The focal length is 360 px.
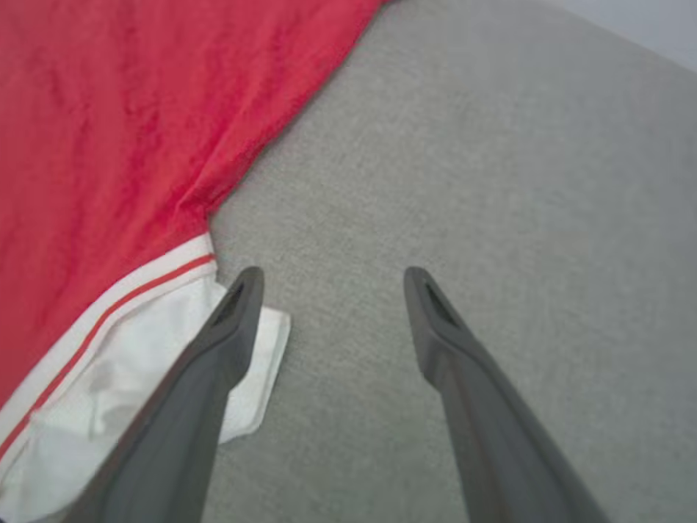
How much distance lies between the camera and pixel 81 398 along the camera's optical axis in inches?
5.87

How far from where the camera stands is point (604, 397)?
7.18 inches

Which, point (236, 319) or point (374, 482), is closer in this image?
point (236, 319)

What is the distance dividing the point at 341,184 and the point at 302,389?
108mm

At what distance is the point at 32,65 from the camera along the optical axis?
0.190 meters

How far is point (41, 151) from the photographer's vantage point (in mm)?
177

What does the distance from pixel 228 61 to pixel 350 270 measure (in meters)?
0.148

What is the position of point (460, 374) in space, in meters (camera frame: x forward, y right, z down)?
(0.076, 0.023, 0.024)

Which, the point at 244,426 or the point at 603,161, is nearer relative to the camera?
the point at 244,426

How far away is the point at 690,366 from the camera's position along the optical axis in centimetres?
19.9

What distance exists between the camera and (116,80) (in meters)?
0.193

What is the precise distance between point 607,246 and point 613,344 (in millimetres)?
58

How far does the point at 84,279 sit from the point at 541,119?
11.37 inches

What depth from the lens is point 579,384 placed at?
0.183 metres

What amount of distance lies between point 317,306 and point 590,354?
0.143 metres

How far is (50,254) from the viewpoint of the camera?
16.4 centimetres

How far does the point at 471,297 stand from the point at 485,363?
0.383 ft

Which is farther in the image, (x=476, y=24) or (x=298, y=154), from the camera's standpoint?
(x=476, y=24)

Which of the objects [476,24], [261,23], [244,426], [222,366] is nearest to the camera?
[222,366]

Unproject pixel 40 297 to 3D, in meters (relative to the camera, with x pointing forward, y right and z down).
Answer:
(0.159, -0.146, 0.017)

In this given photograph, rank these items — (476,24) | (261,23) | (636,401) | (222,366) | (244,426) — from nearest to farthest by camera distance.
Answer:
(222,366) → (244,426) → (636,401) → (261,23) → (476,24)

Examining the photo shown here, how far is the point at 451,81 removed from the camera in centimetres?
24.1

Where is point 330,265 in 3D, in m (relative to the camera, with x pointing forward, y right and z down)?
(0.181, -0.010, 0.002)
